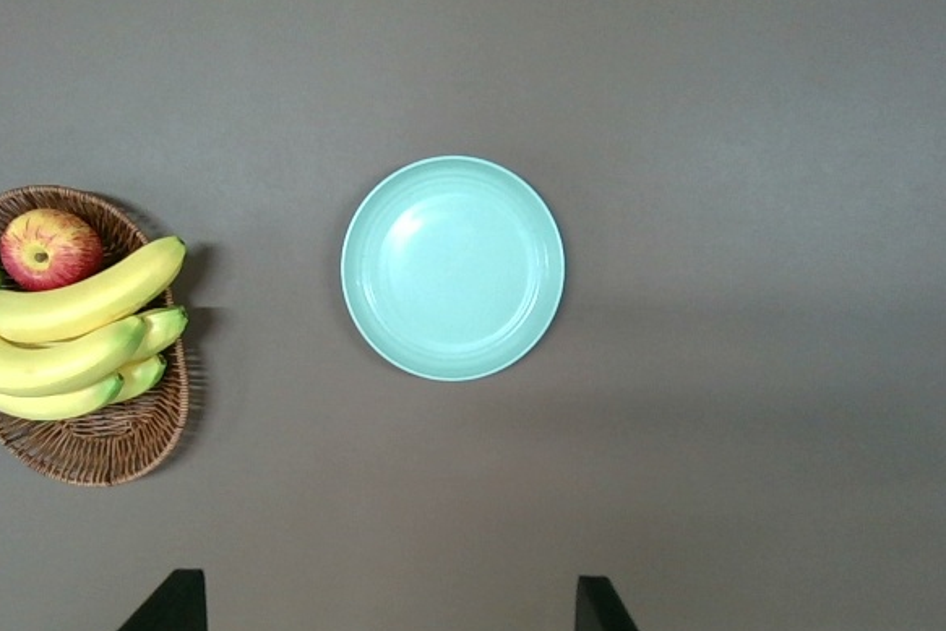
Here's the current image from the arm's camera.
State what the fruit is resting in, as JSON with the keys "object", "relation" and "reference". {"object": "fruit", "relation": "in", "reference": "wicker basket"}
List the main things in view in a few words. Plate, wicker basket, bananas, apple, gripper fingers
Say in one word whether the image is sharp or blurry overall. Sharp
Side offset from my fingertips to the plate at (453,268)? 2.9 cm right.
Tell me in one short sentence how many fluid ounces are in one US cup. One US cup is 8 US fluid ounces.
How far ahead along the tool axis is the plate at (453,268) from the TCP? About 42.4 cm.
